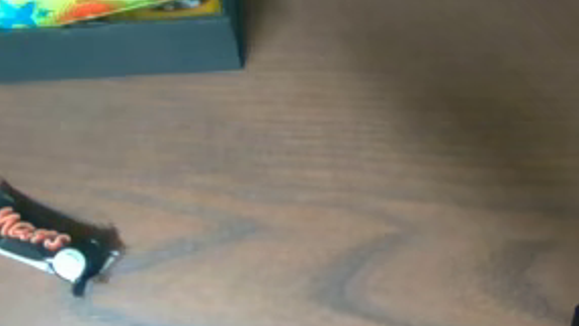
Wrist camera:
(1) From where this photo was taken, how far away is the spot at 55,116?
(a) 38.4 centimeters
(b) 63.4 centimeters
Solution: (a)
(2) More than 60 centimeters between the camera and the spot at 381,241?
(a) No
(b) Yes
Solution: (a)
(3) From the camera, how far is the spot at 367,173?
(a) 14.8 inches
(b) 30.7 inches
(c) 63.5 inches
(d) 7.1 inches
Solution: (a)
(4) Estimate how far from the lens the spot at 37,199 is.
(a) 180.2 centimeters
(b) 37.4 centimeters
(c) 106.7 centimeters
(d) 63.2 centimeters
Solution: (b)
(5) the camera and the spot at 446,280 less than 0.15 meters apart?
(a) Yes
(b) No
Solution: (b)
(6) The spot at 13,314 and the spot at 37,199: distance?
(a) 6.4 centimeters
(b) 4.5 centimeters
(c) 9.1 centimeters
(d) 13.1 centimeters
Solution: (a)
